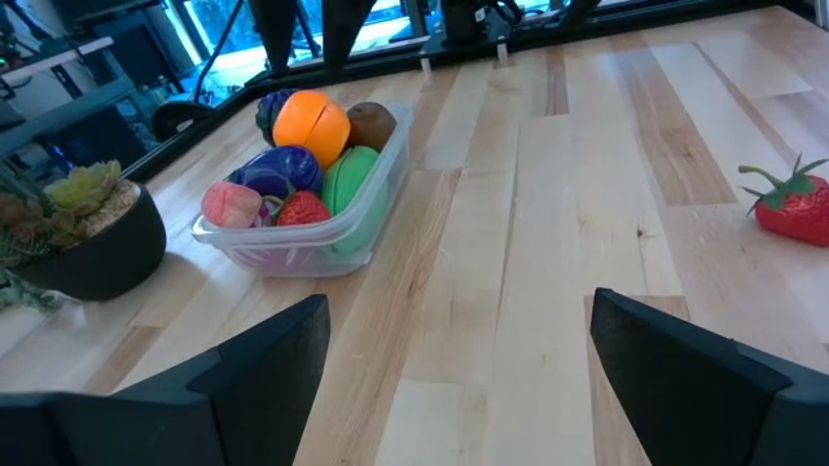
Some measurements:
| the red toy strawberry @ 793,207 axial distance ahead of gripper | 4 in |
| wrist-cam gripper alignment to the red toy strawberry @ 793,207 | 7 in to the right; 0 in up |
